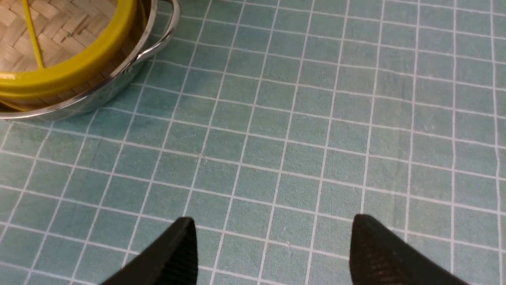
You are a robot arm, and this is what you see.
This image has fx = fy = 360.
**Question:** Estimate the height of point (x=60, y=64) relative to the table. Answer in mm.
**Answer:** 83mm

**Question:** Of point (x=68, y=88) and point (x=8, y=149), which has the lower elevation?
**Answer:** point (x=8, y=149)

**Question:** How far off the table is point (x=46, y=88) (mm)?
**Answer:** 73mm

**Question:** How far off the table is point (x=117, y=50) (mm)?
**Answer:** 66mm

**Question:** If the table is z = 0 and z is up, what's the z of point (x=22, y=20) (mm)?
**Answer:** 93mm

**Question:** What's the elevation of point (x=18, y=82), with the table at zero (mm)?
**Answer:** 85mm

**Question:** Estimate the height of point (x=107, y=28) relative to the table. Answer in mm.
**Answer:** 85mm

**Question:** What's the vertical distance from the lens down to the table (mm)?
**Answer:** 399mm

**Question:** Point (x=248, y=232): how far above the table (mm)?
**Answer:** 0mm

